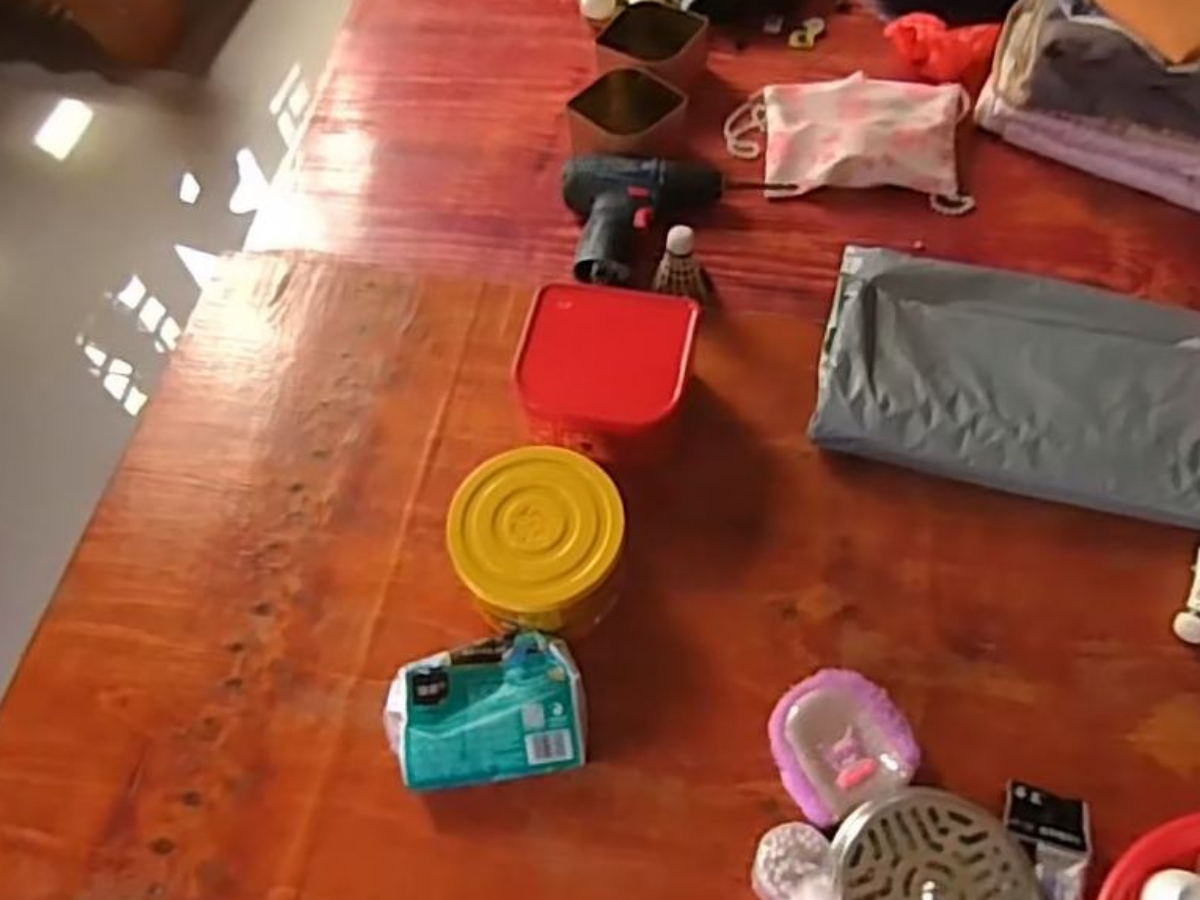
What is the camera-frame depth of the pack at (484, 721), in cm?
76.2
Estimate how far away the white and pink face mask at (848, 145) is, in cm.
103.2
